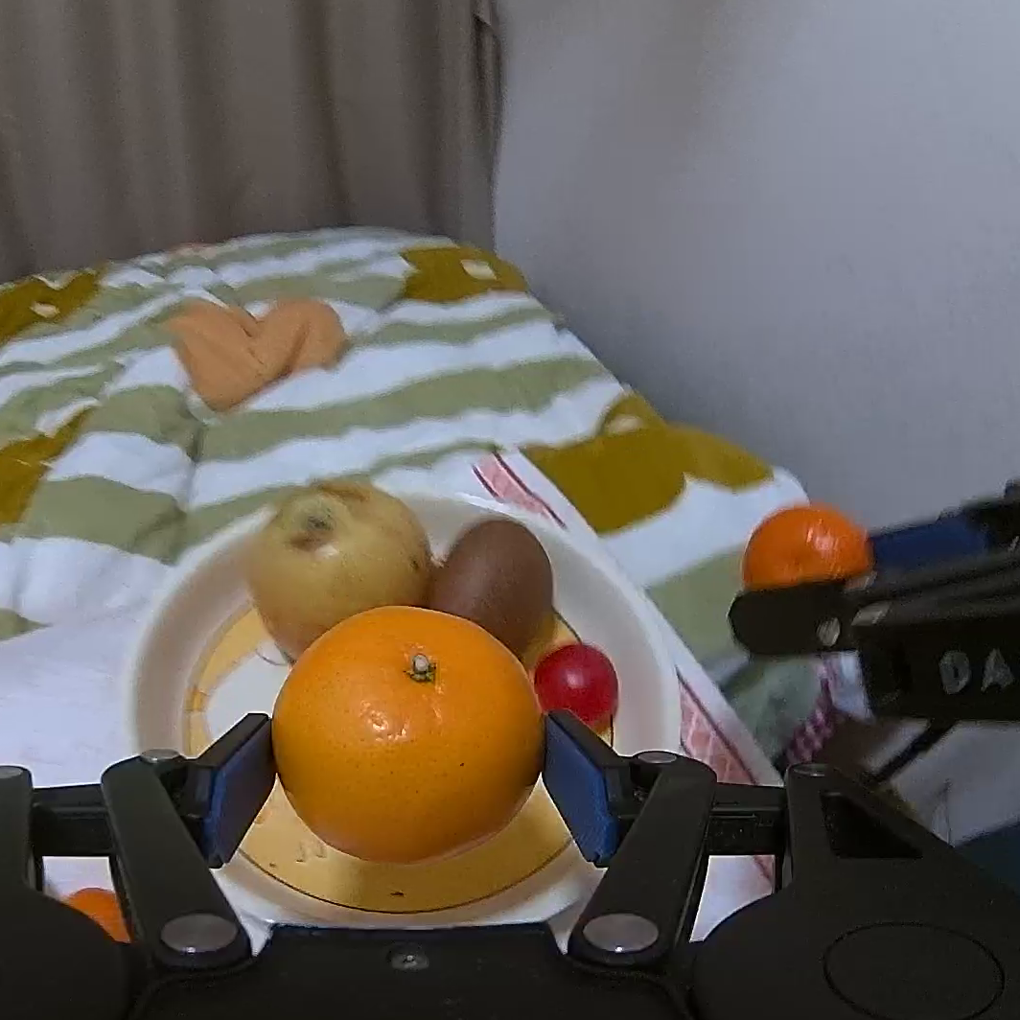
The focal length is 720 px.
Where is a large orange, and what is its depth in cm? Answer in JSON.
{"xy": [407, 725], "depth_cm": 12.8}
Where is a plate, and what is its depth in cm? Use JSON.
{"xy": [205, 656], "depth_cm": 28.0}
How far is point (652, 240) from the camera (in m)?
0.874
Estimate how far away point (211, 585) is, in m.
0.286
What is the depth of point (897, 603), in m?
0.104
